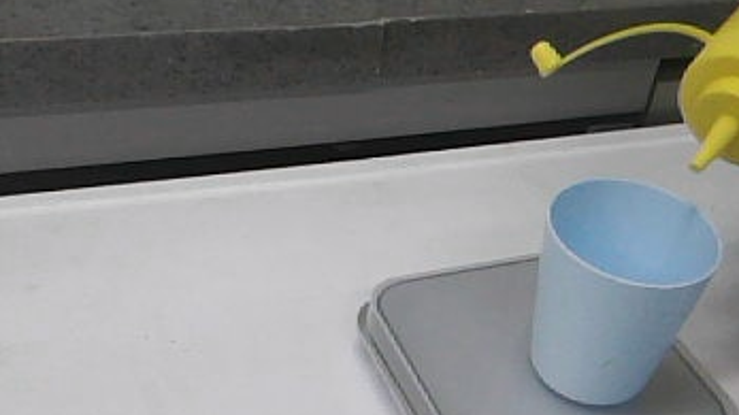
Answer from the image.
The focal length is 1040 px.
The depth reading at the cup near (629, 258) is 0.481m.
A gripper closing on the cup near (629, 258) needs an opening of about 0.066m.
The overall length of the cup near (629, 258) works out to 0.100m.
